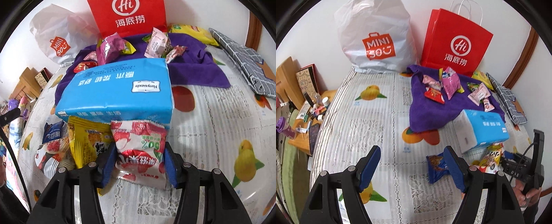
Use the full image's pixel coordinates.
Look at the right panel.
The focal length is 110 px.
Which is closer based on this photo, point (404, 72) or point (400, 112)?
point (400, 112)

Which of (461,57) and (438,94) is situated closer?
(438,94)

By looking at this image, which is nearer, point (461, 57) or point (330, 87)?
point (461, 57)

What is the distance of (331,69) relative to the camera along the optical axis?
396 millimetres

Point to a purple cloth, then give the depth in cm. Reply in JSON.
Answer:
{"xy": [427, 113], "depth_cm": 22.1}

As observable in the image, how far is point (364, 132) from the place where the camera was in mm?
207

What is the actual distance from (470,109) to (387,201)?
337mm

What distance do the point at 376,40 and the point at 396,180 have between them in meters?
0.356

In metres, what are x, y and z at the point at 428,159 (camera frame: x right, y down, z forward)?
(0.030, 0.075, 0.191)

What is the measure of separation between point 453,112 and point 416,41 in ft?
1.157

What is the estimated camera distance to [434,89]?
0.882ft

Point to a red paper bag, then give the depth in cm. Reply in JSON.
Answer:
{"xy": [455, 39], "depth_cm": 27.0}

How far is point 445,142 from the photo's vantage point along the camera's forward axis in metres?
0.226

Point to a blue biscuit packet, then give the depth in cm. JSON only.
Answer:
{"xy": [436, 170], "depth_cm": 17.3}

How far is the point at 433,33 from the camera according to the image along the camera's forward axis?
25.9 centimetres

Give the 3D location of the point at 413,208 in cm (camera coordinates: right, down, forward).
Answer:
(0.3, 15.0, 13.3)

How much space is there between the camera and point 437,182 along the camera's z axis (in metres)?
0.170

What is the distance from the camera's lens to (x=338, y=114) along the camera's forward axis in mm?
217

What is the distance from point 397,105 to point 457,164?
0.215m

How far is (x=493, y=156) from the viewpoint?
0.165 metres
